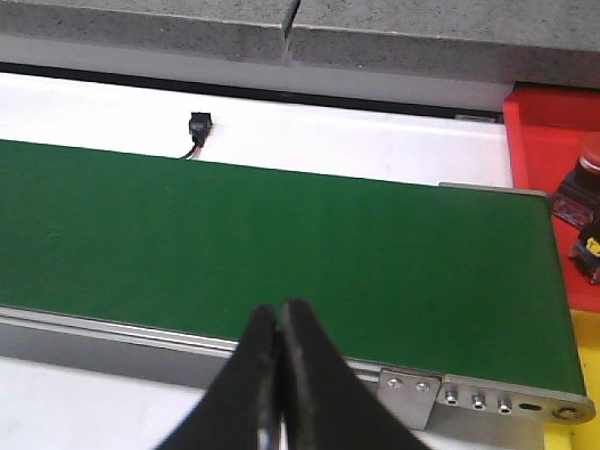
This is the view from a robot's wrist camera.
What's the depth of the point at (566, 272) in this frame, in inches? Answer: 18in.
What's the depth of the point at (271, 356) in this frame, in inches? Answer: 4in.
What's the depth of the point at (262, 199) in this frame, in inches? Answer: 16in.
What's the depth of the point at (259, 338) in this frame, in inches? Answer: 4in.
